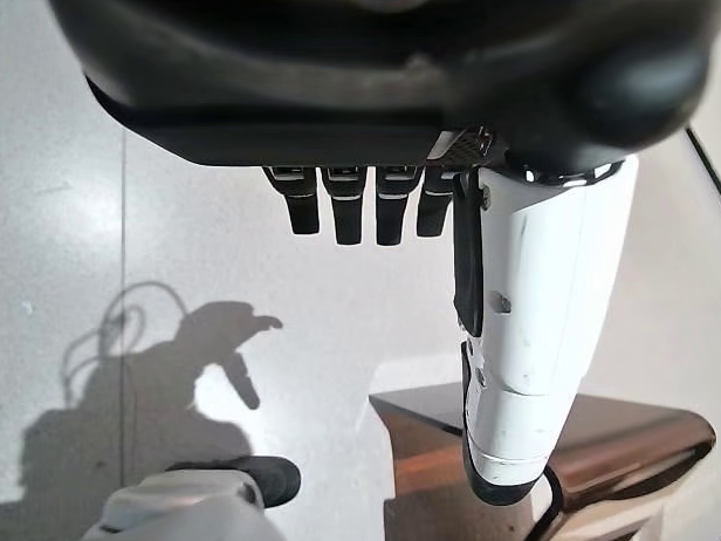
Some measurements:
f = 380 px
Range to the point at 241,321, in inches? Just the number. 24.1
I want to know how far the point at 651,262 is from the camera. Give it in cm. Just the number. 102.1
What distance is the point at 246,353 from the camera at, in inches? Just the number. 23.7
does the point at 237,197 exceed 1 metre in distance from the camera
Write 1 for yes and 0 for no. 0
